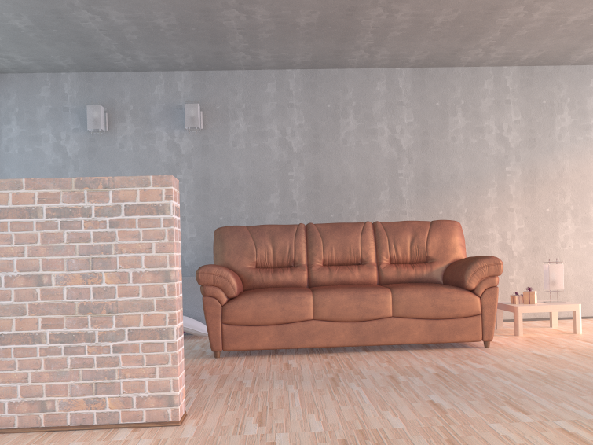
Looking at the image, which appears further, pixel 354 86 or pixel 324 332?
pixel 354 86

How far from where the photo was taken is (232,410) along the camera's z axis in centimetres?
319

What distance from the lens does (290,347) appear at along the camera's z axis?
4851mm

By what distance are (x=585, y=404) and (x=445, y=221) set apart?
9.34 feet

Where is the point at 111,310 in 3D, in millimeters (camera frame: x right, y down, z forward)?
(-777, 372, 2937)

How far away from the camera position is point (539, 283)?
21.9ft

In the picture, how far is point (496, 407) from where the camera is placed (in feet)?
9.97

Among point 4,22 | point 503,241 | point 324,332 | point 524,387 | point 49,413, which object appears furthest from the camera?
point 503,241

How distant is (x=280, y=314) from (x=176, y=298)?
1.94 metres

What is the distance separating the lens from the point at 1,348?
292 centimetres

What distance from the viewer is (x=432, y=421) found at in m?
2.84

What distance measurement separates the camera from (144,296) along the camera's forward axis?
9.65ft

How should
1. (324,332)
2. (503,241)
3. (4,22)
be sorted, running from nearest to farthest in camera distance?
1. (324,332)
2. (4,22)
3. (503,241)

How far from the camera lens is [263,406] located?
3.25 m

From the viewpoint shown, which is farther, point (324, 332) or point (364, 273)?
point (364, 273)

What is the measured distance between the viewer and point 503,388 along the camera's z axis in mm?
3448

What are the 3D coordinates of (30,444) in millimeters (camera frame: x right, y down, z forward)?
(-1033, 862, 2705)

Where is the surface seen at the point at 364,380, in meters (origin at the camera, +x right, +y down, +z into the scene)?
(0.38, 0.87, 3.80)

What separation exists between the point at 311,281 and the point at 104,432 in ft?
9.19

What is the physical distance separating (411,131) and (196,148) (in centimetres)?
205

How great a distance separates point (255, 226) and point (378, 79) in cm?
206

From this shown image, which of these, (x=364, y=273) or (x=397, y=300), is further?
(x=364, y=273)

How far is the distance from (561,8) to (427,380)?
309 centimetres
